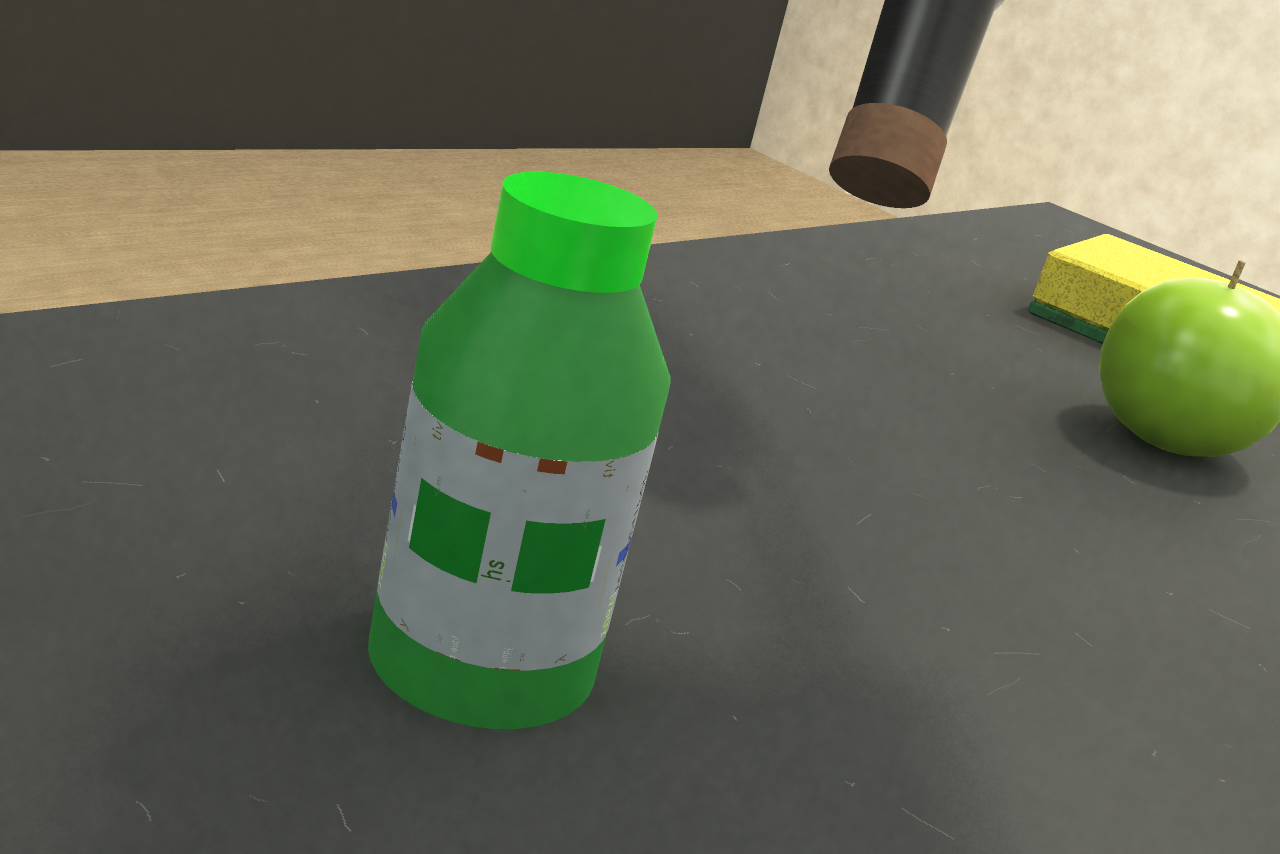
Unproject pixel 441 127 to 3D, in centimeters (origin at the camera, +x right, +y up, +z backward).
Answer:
(-45.8, 69.1, -326.3)

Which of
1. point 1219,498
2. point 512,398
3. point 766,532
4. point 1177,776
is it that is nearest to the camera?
point 512,398

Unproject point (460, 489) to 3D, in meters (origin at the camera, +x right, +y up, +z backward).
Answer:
(-0.034, -0.012, -0.270)

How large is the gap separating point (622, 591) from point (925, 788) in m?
0.088

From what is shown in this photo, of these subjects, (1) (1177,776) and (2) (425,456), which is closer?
(2) (425,456)

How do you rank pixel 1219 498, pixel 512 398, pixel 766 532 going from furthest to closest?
pixel 1219 498 → pixel 766 532 → pixel 512 398

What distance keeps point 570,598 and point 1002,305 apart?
41.4cm

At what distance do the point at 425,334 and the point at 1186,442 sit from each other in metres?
0.328

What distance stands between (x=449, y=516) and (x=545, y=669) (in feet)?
0.130

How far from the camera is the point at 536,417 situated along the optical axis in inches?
10.25

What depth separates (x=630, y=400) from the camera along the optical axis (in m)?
0.267

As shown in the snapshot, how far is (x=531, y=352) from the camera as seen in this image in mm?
260

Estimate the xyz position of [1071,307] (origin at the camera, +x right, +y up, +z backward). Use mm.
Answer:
(192, 53, -630)

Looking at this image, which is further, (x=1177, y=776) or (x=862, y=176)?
(x=862, y=176)

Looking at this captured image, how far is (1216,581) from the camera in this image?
43.2cm

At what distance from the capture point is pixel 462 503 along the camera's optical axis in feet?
0.887

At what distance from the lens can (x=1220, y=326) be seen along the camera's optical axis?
487 mm

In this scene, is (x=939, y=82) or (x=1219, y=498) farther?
(x=1219, y=498)

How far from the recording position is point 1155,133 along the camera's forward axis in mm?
3138

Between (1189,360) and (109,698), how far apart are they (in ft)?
1.214

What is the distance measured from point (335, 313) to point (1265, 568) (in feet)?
1.018

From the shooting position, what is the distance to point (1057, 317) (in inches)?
24.98

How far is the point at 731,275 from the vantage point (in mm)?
595
